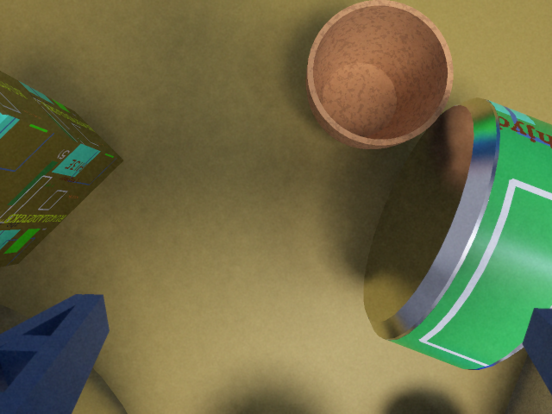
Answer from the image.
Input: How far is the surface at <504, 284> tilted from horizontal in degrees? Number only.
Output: 21
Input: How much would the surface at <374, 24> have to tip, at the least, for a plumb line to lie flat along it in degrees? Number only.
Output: 7
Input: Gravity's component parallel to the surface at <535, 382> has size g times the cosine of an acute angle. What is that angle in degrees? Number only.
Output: 0
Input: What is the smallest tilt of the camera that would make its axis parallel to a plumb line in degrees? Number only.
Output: 2
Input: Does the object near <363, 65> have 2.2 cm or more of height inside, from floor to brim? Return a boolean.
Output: True
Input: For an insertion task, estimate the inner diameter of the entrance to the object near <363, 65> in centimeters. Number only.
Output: 4.7
